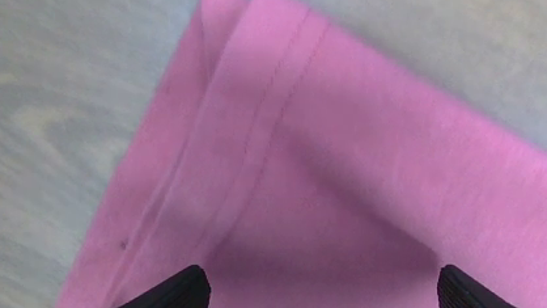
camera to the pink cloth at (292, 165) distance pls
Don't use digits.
Fifteen centimetres
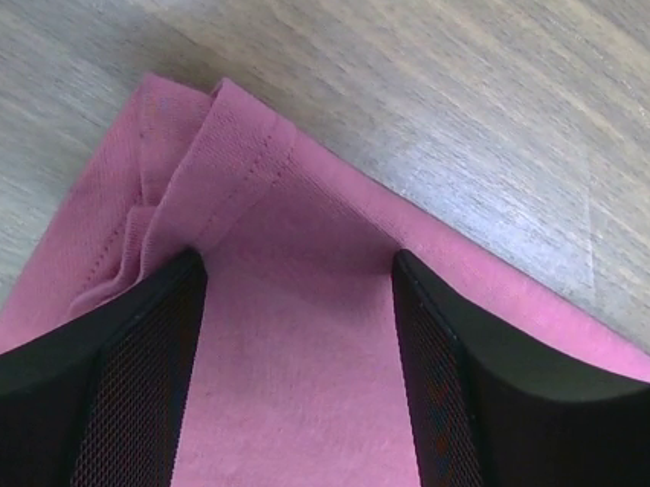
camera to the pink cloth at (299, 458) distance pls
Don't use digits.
Seventeen centimetres
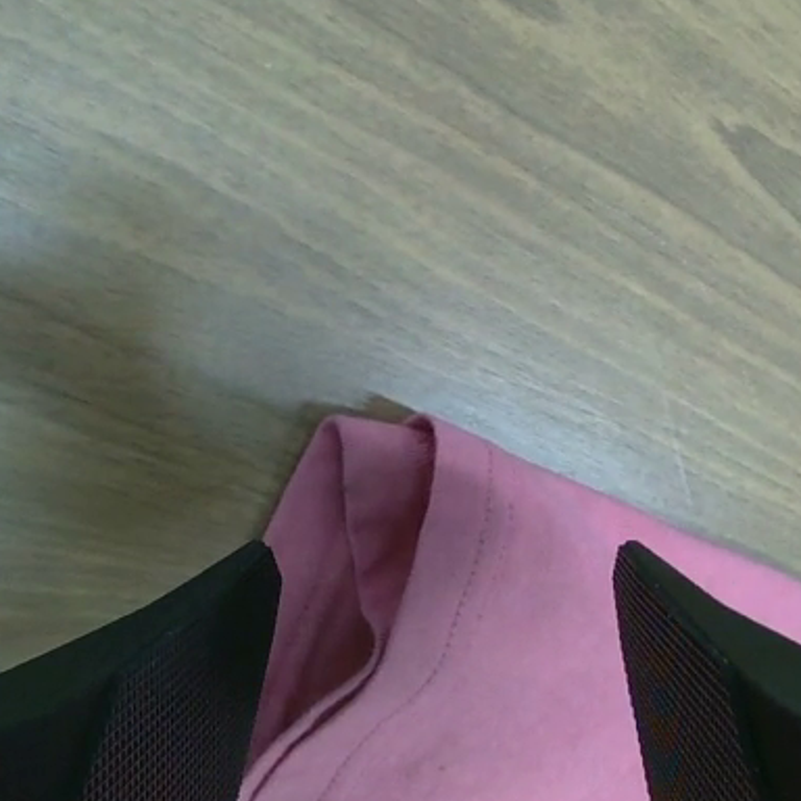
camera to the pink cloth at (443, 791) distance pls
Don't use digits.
Nineteen centimetres
